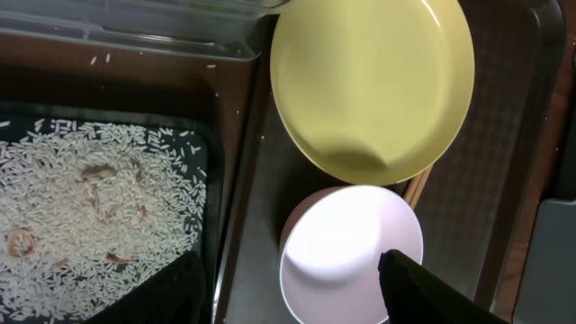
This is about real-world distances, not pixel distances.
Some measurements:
(1) how far between the point at (x=439, y=112) and the point at (x=115, y=171)
Answer in a sentence.
Solution: From the point at (x=439, y=112) to the point at (x=115, y=171) it is 10.8 inches.
(2) How far off is the point at (x=68, y=139) from the point at (x=461, y=213)? Answer in a sentence.
Solution: Going straight from the point at (x=461, y=213) to the point at (x=68, y=139) covers 13.8 inches.
(3) What distance separates the point at (x=479, y=259) from the point at (x=26, y=52)? Answer in a sentence.
Solution: The straight-line distance between the point at (x=479, y=259) and the point at (x=26, y=52) is 17.2 inches.
(4) Camera distance of the point at (x=479, y=259)? Answer in a sentence.
Solution: The point at (x=479, y=259) is at a depth of 12.6 inches.
(5) Give me the depth of the point at (x=461, y=213). Answer in a sentence.
Solution: The distance from the camera to the point at (x=461, y=213) is 11.9 inches.
(6) Is the point at (x=445, y=191) or the point at (x=115, y=171) the nearer one? Answer in a sentence.
Solution: For the point at (x=445, y=191) versus the point at (x=115, y=171), closer to the camera is the point at (x=115, y=171).
(7) How far back from the lens is the point at (x=68, y=139)? Answer in a sentence.
Solution: The estimated depth of the point at (x=68, y=139) from the camera is 7.7 inches.
